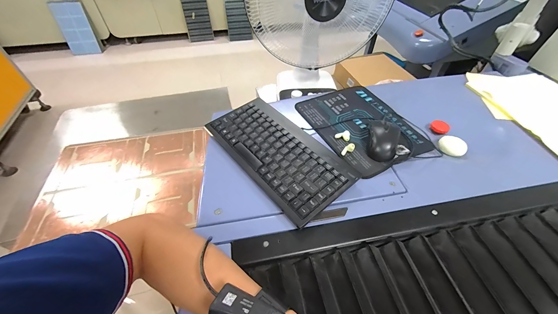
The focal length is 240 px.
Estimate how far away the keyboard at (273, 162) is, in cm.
45.0
